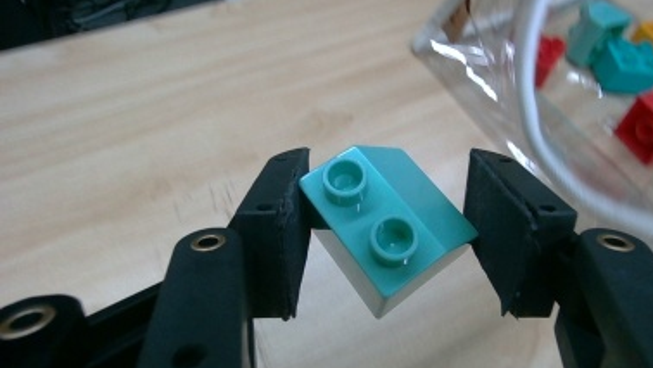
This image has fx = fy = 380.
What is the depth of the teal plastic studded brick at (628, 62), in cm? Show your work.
True span ~ 3.4 cm
Opposite edges: (626, 91), (630, 41)
Apparent span = sqrt((630 - 626)**2 + (91 - 41)**2) = 50 px
Depth = focal length * true span / apparent span = 380 * 3.4 / 50 = 25.8 cm
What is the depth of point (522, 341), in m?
0.170
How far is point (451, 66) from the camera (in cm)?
27.8
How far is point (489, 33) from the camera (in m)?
0.301
